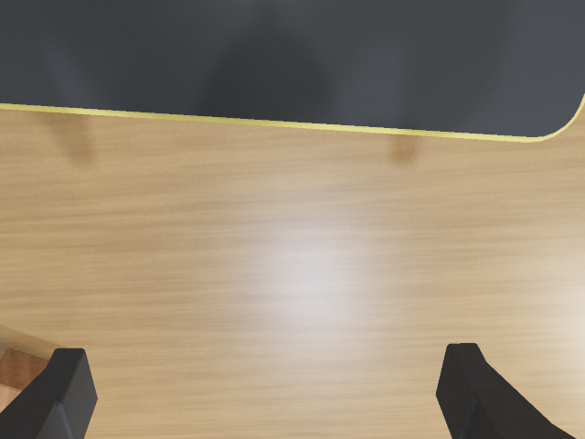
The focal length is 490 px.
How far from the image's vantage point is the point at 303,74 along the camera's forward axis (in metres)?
0.113

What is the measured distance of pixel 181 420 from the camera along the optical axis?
187mm

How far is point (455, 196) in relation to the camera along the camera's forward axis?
0.464ft

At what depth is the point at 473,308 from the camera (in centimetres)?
16.4

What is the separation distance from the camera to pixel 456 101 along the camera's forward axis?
119 mm

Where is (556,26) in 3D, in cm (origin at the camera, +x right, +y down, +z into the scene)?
(5.7, -4.2, 11.1)

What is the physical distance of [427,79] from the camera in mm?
116

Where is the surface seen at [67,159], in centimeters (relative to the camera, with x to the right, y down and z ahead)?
(-6.1, -1.6, 13.0)

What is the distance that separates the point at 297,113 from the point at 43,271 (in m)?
0.093

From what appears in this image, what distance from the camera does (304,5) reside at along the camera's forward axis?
10.6 cm

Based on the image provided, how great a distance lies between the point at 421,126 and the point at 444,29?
22mm

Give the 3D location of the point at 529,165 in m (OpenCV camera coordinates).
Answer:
(0.064, -0.014, 0.138)

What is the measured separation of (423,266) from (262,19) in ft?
0.288

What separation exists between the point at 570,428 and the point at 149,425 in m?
0.163

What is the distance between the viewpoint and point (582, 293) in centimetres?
16.2

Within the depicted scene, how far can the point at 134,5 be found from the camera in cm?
10.4

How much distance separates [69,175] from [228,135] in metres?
0.046

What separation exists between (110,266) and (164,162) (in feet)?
0.132
